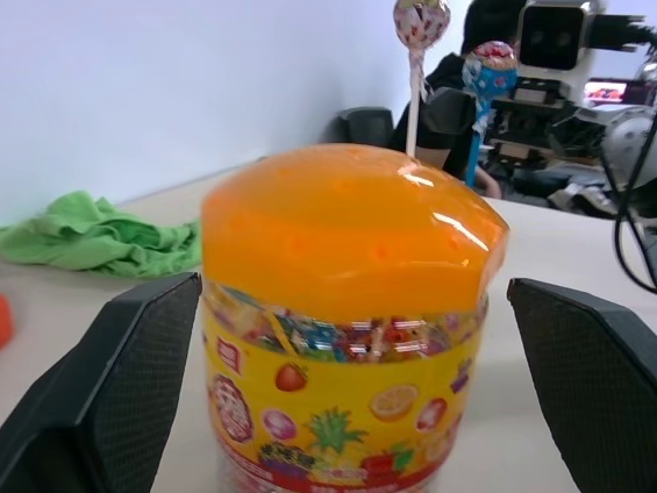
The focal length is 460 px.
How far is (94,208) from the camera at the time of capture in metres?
0.561

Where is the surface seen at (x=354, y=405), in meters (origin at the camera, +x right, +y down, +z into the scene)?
(0.009, 0.058, 0.166)

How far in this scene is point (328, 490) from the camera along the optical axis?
0.183 metres

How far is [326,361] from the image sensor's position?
16.0 centimetres

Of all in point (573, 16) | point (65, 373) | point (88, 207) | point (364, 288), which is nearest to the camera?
point (65, 373)

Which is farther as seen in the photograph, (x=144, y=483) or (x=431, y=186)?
(x=431, y=186)

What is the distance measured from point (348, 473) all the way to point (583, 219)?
84.0 cm

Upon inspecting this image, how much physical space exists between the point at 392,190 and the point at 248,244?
5.7cm

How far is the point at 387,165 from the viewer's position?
0.191 m

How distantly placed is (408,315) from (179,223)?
0.603m

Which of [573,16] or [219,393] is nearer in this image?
[219,393]

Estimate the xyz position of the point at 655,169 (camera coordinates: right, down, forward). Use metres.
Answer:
(0.245, -0.058, 0.344)

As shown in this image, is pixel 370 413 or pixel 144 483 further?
pixel 370 413

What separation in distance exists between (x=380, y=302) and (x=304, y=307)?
0.026 meters

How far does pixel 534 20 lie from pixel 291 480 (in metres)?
0.301

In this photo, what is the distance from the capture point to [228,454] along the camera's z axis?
20.4cm

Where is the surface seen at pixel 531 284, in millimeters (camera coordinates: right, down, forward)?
(43, 8, 96)

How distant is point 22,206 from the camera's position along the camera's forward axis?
2.029ft

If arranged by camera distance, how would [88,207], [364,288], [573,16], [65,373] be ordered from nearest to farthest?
[65,373] → [364,288] → [573,16] → [88,207]

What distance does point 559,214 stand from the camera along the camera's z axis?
87.7 cm

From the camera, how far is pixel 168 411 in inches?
3.10

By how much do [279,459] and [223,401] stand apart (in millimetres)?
34

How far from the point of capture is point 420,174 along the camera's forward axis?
189mm
